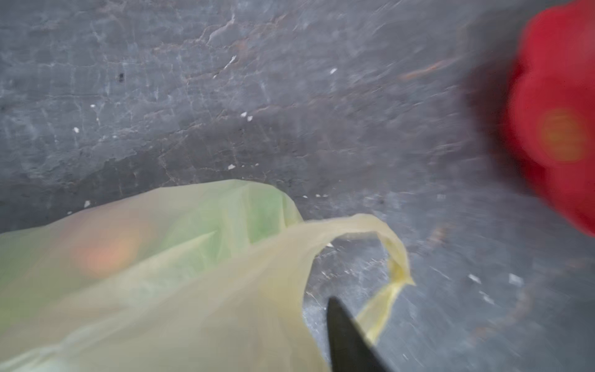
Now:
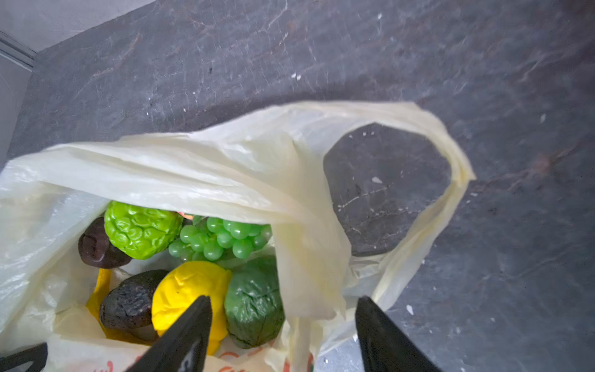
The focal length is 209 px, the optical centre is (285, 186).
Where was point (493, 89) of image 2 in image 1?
[413, 168]
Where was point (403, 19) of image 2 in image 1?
[353, 81]
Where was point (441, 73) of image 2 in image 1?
[380, 146]
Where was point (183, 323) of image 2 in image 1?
on the gripper
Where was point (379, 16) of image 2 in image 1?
[333, 70]
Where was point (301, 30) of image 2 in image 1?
[252, 58]
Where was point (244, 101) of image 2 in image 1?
[178, 134]
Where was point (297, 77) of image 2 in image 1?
[248, 118]
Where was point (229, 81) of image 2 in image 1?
[153, 100]
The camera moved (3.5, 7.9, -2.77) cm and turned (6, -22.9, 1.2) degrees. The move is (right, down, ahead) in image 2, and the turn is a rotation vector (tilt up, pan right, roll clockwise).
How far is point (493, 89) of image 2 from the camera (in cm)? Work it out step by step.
In image 1: (413, 168)
Lens distortion: small, but non-square pixels can throw off triangulation
Depth by eye ≈ 18.7 cm
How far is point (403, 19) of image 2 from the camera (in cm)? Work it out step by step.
In image 1: (353, 81)
Lens distortion: small, but non-square pixels can throw off triangulation
Depth by eye ≈ 22.6 cm
